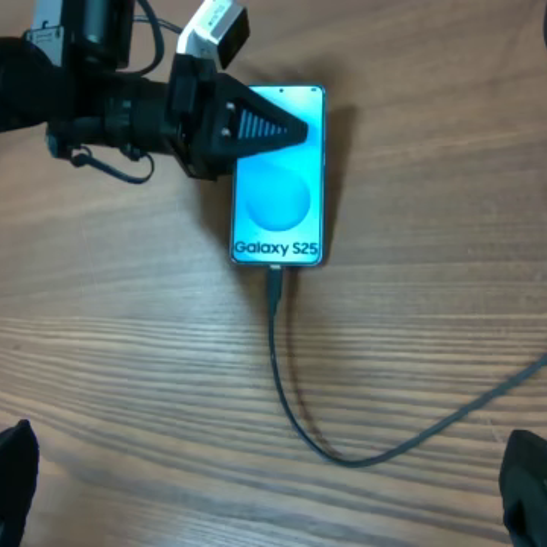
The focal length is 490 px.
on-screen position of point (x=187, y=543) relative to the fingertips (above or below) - below
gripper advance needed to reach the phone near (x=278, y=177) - 31.2 cm
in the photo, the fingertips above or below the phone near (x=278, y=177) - below
